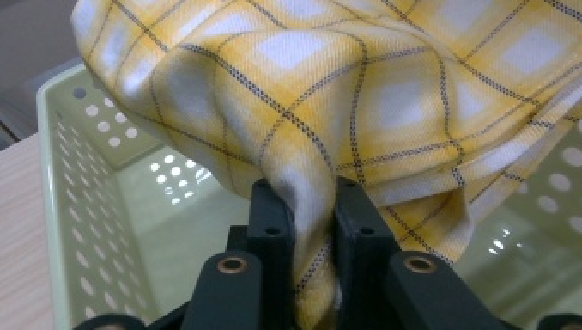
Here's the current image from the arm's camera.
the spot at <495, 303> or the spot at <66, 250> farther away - The spot at <495, 303>
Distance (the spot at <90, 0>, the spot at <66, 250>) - 10 cm
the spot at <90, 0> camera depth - 16 cm
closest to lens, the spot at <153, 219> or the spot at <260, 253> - The spot at <260, 253>
